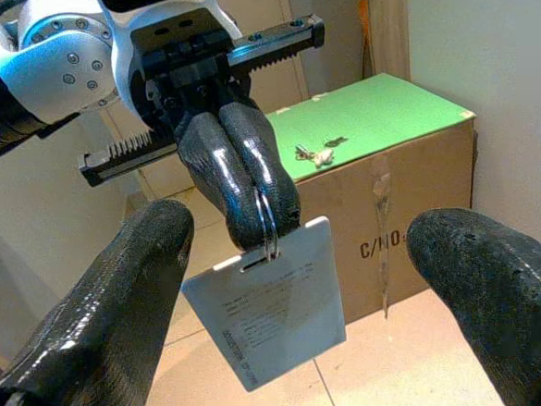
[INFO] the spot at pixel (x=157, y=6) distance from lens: 15 cm
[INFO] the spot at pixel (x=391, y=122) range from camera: 84 cm
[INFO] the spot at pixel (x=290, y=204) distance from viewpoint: 12 cm
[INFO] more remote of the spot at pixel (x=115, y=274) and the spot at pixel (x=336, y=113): The spot at pixel (x=336, y=113)
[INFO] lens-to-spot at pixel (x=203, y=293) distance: 14 cm
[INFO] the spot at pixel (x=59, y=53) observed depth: 21 cm
